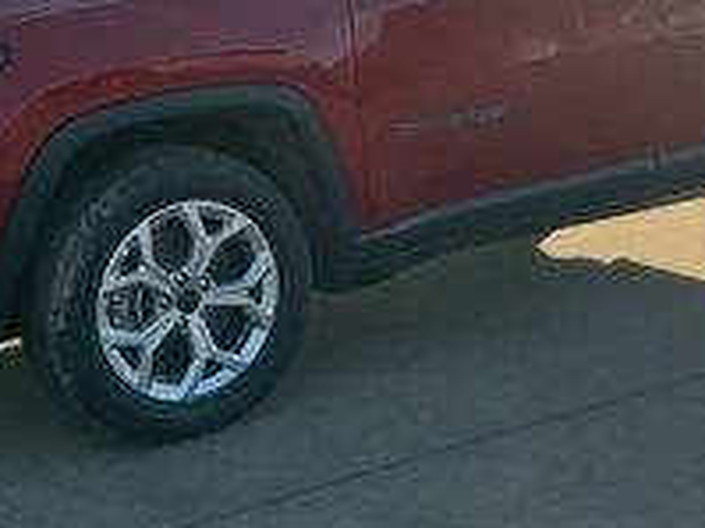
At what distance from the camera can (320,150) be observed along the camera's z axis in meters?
4.80

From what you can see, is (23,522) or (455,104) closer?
(23,522)

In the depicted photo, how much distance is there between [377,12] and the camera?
15.9 ft

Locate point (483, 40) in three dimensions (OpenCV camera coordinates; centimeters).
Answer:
(37, -63, 503)

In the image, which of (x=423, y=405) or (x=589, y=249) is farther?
(x=589, y=249)

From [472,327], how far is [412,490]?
57.3 inches

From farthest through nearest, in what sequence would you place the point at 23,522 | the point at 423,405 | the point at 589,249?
the point at 589,249 > the point at 423,405 > the point at 23,522

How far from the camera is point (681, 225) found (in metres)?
7.10

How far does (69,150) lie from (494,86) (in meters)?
1.32

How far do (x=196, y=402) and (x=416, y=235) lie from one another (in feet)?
2.62

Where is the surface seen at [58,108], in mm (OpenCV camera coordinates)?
(-714, -379, 4340)

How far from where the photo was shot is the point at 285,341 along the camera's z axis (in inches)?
191

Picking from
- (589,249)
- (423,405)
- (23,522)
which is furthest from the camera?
(589,249)

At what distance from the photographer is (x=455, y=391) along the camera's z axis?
5.12 metres

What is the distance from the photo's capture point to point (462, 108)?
16.5ft

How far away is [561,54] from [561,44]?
0.03 m

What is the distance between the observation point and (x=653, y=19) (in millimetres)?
5437

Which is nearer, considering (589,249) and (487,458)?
(487,458)

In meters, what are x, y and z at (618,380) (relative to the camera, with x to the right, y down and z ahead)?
(0.76, 0.33, 5.17)

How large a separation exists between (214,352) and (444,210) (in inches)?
31.6

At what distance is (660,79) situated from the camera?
549cm

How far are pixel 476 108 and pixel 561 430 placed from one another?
0.95m

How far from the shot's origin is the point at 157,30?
448 centimetres
